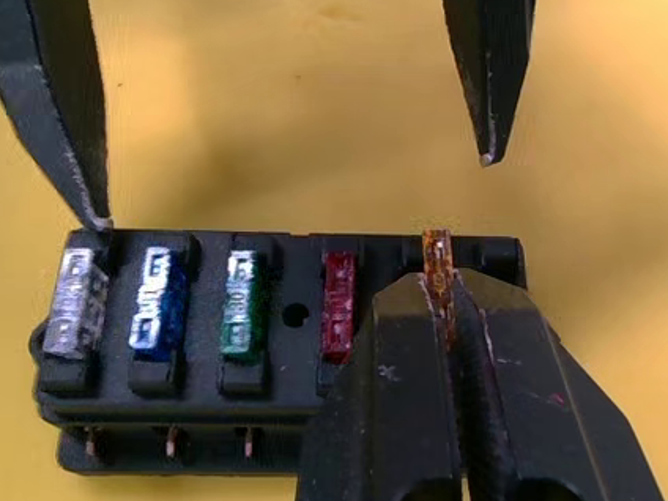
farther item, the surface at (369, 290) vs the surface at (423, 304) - The surface at (369, 290)
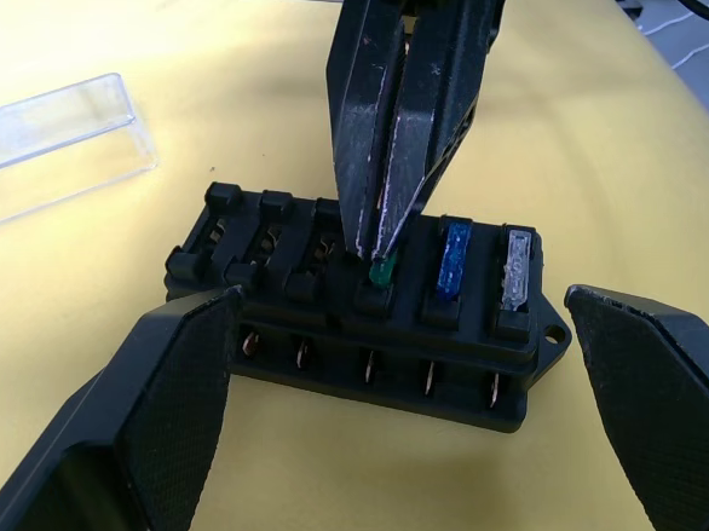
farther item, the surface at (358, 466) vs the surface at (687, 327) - The surface at (358, 466)
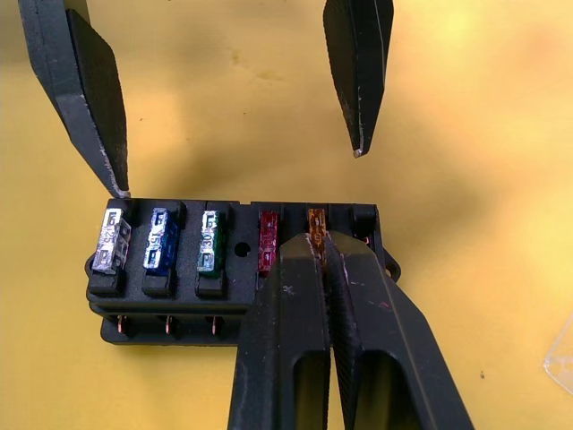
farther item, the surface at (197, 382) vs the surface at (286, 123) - The surface at (286, 123)
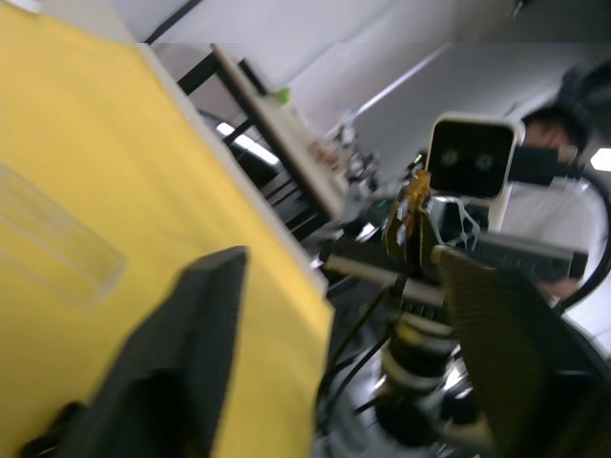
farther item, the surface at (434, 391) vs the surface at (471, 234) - The surface at (434, 391)
